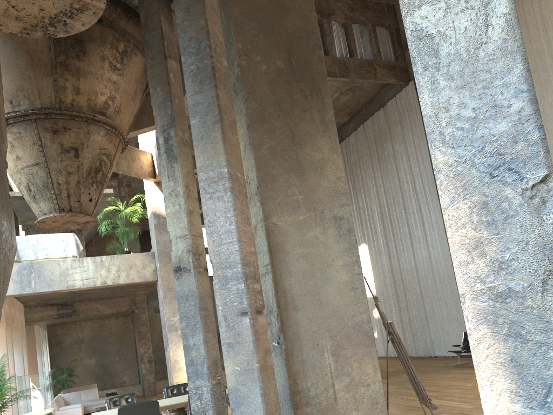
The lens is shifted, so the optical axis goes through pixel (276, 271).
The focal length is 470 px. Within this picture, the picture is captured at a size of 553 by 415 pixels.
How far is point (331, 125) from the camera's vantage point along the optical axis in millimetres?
5510

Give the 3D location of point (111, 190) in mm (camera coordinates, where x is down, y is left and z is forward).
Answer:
(-2281, 4634, 13331)

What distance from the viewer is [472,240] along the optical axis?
146 cm

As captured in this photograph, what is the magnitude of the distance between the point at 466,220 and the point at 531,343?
0.41 m

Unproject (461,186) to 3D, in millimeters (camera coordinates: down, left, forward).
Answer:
(-265, -578, 1482)

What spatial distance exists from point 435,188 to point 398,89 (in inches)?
152

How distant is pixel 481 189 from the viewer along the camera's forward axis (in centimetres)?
146

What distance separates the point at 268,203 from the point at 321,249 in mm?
761

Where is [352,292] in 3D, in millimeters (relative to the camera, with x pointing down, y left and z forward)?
(224, -835, 5226)

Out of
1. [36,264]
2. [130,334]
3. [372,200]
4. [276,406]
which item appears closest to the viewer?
[276,406]

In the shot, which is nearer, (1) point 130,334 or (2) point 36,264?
(2) point 36,264

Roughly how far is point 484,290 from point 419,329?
1502 cm

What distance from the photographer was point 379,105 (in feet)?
55.1

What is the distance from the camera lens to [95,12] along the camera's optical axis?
9.30ft

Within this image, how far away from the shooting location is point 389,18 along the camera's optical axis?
15.4 meters

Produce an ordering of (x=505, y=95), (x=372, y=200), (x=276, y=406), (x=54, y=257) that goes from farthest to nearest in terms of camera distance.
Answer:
(x=372, y=200), (x=54, y=257), (x=276, y=406), (x=505, y=95)

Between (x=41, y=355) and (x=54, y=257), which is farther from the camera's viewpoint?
(x=41, y=355)

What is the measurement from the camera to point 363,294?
5.27 metres

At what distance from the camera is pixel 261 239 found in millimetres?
5072

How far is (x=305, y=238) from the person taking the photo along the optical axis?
5130mm

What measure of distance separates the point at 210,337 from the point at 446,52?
469 centimetres

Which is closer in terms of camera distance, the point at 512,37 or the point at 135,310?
the point at 512,37

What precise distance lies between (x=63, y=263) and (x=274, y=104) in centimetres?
768
